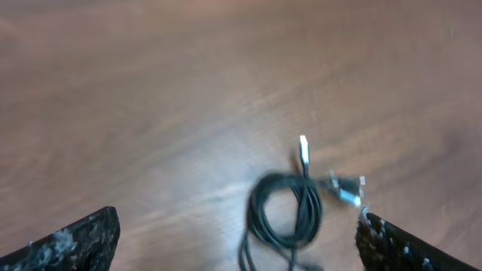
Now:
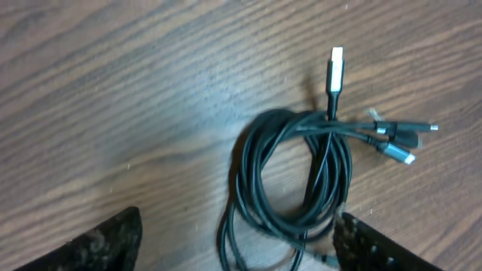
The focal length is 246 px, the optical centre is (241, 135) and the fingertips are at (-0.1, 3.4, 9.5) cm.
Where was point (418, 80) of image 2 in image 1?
[364, 155]
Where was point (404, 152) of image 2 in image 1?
[351, 194]
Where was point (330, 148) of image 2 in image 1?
[306, 193]
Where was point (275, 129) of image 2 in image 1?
[272, 183]
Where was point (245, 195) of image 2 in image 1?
[256, 223]
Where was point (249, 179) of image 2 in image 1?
[258, 213]
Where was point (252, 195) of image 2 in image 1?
[260, 222]
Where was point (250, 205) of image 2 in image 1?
[260, 228]
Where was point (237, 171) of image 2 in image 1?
[251, 209]
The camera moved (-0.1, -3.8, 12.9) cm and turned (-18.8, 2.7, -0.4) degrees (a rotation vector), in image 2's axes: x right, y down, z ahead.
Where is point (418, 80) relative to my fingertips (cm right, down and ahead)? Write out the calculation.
In image 1: (364, 155)
Lens distortion: small
Corrected for the turn = (364, 155) rotated by (18.8, -2.7, 0.4) degrees = (353, 74)
Disparity in x = 353 - 418 = -65 px
Pixels from centre = 353 - 241 = 112 px
Depth = (focal length × move right - pixels from centre × move ahead) / disparity = (246 × (-0.1) - 112 × 12.9) / (-65) = (-24.6 - 1444.8) / (-65) = -1469.4 / (-65) = 22.6 cm
Right of the camera ≈ 16.5 cm
Down from the camera ≈ -5.1 cm
Offset = (right, down, depth) - fingertips = (16.5, -5.1, 22.6) - (-0.1, 3.4, 9.5) = (16.6, -8.5, 13.1) cm
If I closed now, would that point be between the fingertips? no
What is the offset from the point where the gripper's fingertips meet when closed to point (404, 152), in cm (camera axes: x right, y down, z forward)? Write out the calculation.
In image 1: (351, 194)
Lens distortion: small
Corrected for the turn = (351, 194) rotated by (18.8, -2.7, 0.4) degrees = (335, 112)
Disparity in x = 335 - 404 = -69 px
Pixels from centre = 335 - 241 = 94 px
Depth = (focal length × move right - pixels from centre × move ahead) / disparity = (246 × (-0.1) - 94 × 12.9) / (-69) = (-24.6 - 1212.6) / (-69) = -1237.2 / (-69) = 17.9 cm
Right of the camera = (x - centre x) × depth / focal length = (404 - 241) × 17.9 / 246 = 11.9 cm
Down from the camera = (y - centre y) × depth / focal length = (152 - 135) × 17.9 / 246 = 1.2 cm
Offset = (right, down, depth) - fingertips = (11.9, 1.2, 17.9) - (-0.1, 3.4, 9.5) = (12.0, -2.2, 8.4) cm
If I closed now, would that point be between the fingertips? no
